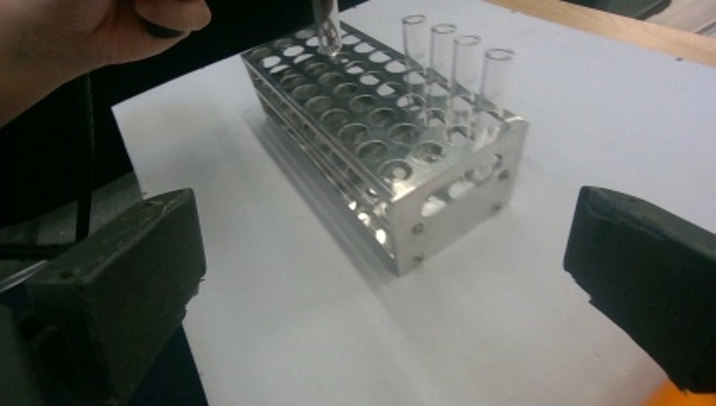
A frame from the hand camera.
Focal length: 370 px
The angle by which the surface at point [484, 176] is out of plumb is 7 deg.
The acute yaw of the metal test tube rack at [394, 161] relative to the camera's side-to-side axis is 58 deg.
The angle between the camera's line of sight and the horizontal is 47 deg.
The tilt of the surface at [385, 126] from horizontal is 0 deg.
